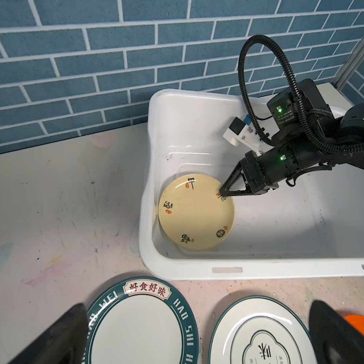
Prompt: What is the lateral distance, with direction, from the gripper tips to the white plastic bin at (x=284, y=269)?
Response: Right 11.5 cm.

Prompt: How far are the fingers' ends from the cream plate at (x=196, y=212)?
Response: Approx. 36.4 cm.

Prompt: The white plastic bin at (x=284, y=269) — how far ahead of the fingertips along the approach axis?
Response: Approx. 14.7 cm.

